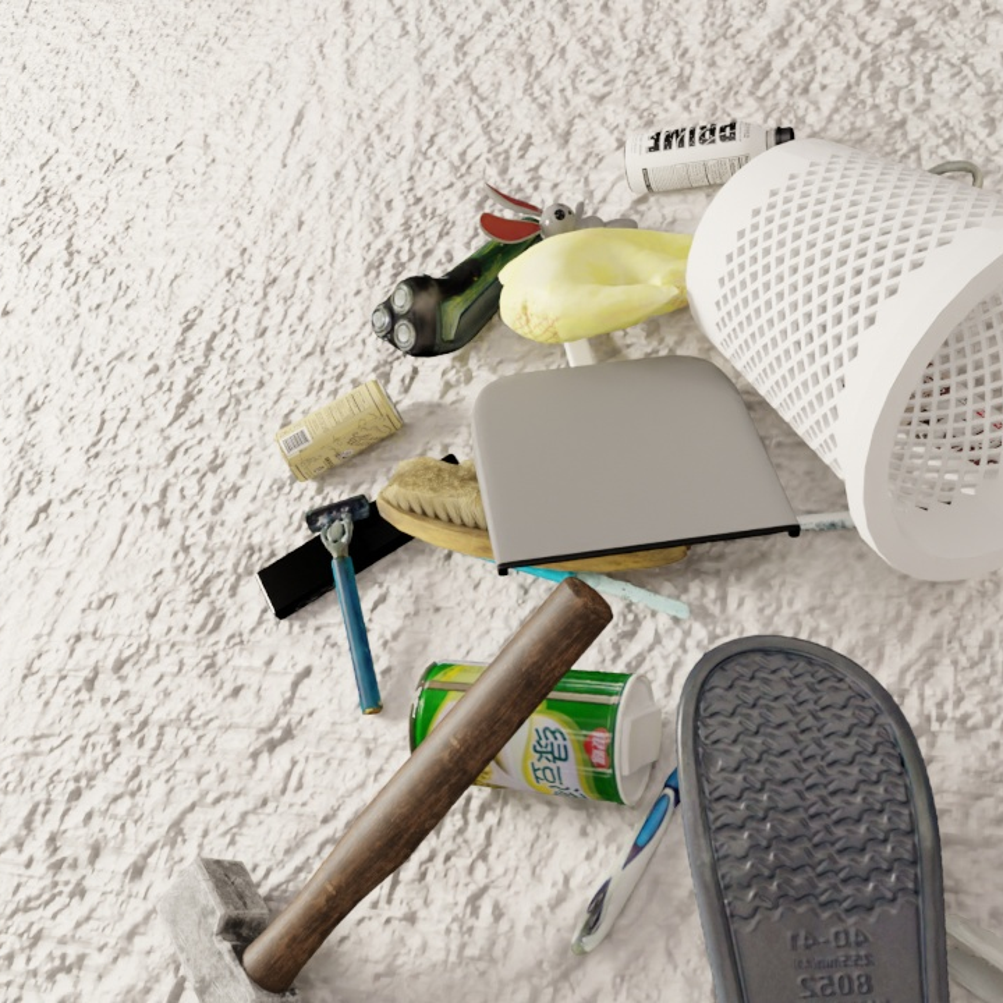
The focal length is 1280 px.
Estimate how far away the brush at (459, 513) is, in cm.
75.6
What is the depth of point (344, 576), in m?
0.764
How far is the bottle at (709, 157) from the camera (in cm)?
88.8
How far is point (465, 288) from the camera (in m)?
0.850
